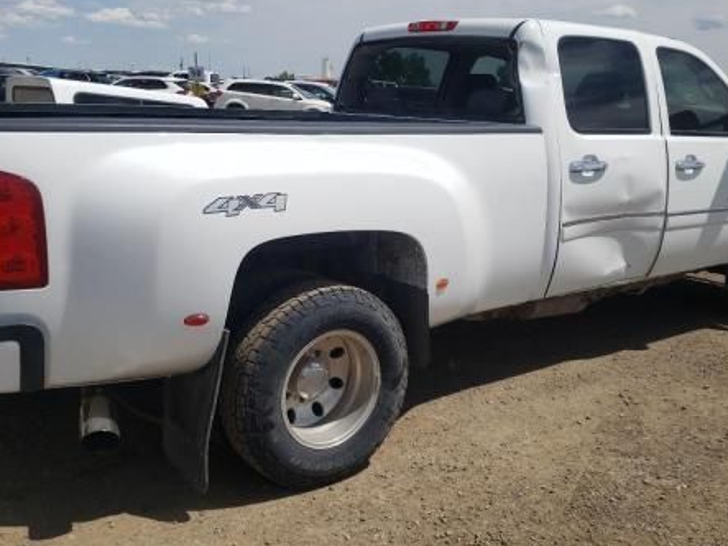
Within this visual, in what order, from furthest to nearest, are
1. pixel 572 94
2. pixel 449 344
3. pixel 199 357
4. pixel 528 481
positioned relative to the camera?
pixel 449 344 > pixel 572 94 > pixel 528 481 > pixel 199 357

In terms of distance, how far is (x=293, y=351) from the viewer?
10.9 feet

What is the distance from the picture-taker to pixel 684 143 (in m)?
4.95

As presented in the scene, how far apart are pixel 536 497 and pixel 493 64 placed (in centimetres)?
233

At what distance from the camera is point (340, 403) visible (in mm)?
3721

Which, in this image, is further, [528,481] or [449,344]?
[449,344]

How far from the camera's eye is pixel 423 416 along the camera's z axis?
4379 mm

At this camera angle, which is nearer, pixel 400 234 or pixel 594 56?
pixel 400 234

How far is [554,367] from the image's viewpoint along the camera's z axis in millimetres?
5174

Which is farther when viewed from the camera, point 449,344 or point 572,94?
point 449,344

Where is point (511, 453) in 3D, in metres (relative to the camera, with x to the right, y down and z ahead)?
(0.68, 0.83, 4.00)

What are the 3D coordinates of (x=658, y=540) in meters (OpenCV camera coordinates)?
(1.12, 1.02, 3.29)

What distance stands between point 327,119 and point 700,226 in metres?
2.36

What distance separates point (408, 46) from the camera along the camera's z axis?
5.26 meters

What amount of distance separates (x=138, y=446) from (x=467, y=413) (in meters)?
1.64

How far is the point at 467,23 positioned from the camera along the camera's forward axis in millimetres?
4754

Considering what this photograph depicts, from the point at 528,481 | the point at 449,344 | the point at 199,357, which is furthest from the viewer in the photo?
the point at 449,344

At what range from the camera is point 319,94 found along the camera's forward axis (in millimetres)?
24862

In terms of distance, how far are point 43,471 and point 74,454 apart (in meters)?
0.18

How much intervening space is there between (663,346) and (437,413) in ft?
6.58

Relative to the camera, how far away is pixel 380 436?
374cm

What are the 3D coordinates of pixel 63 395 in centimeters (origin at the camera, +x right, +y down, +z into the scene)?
(-154, 63, 441)

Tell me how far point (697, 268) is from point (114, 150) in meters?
3.91
